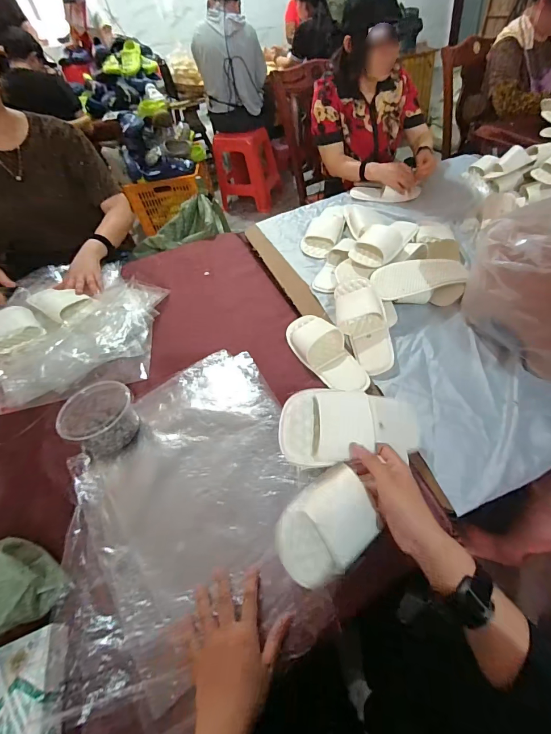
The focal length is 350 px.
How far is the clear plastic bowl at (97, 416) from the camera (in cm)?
63.1
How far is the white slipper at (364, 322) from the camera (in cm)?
76.4
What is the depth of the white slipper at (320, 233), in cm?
107.6
